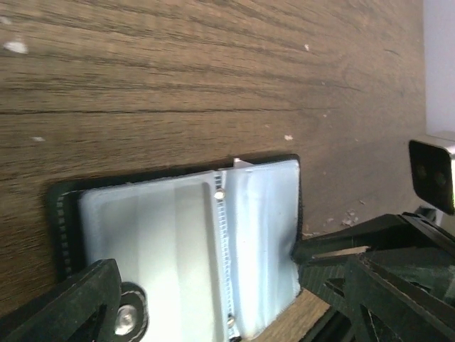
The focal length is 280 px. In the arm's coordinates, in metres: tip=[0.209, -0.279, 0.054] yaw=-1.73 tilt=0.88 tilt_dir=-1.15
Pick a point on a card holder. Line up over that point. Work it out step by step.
Card holder: pixel (204, 240)
Going straight down, the gripper lands at: (171, 254)
Offset right in the picture: about 0.019 m
Offset up in the picture: about 0.003 m
Picture right, in the arm's axes = (cos(yaw), sin(yaw)) = (cos(-1.73), sin(-1.73)) = (-0.159, -0.987)
Picture up, in the arm's axes = (-sin(yaw), cos(yaw)) = (0.987, -0.159)
Move = offset right * picture right + offset up * picture up = 0.019 * (-0.159, -0.987) + 0.003 * (0.987, -0.159) = (0.000, -0.019) m
New position = tip + move = (0.209, -0.279) + (0.000, -0.019) = (0.209, -0.298) m
Length of the move = sqrt(0.000^2 + (-0.019)^2) = 0.019 m
Lined up to begin with (within 0.02 m)? 0.019 < 0.02, so yes
